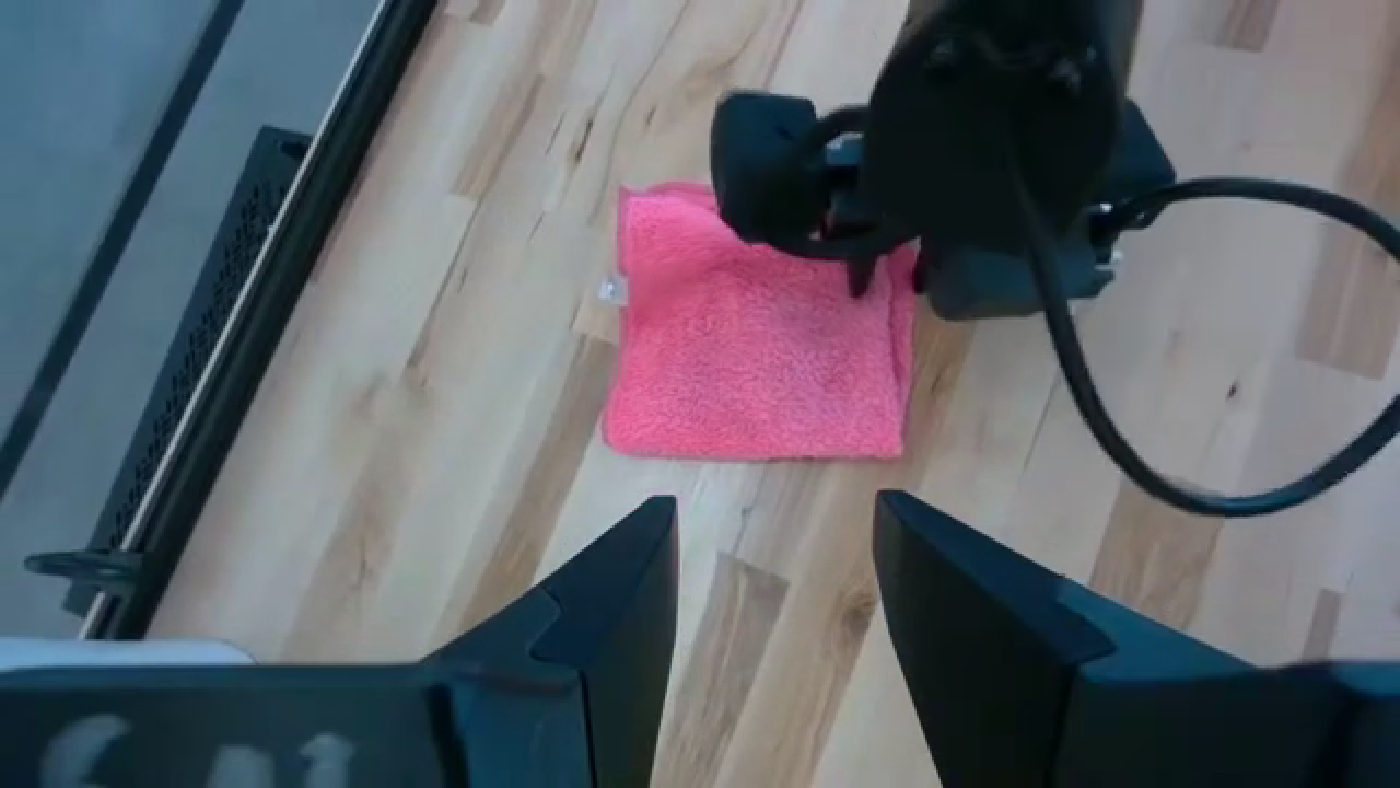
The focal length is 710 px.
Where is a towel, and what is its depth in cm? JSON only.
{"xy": [760, 360], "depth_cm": 37.1}
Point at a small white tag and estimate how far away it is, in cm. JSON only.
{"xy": [615, 285], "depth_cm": 41.4}
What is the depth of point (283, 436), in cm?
44.2
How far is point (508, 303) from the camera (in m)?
0.43
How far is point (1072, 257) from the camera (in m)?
0.24
